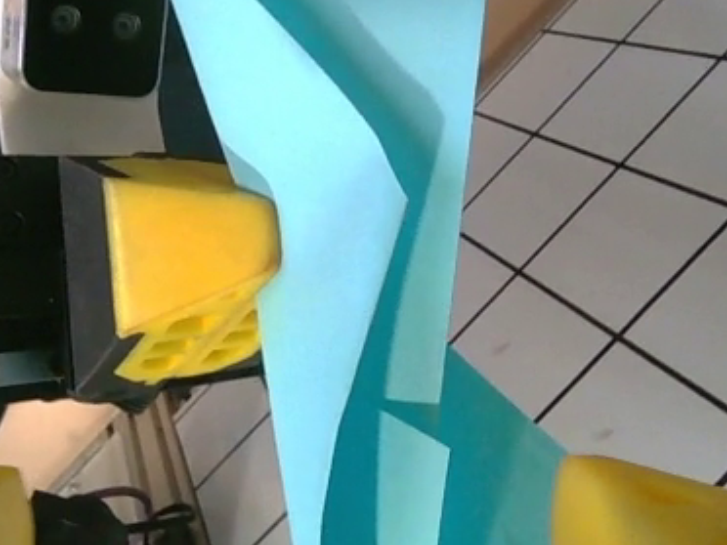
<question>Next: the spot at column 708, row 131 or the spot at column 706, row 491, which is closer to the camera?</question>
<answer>the spot at column 706, row 491</answer>
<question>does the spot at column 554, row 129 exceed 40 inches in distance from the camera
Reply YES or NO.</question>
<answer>NO</answer>
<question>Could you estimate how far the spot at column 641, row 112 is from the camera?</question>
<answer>about 22.2 inches</answer>
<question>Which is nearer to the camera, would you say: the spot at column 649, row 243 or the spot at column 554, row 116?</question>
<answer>the spot at column 649, row 243</answer>
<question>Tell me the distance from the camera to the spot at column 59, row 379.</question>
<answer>about 7.9 inches</answer>
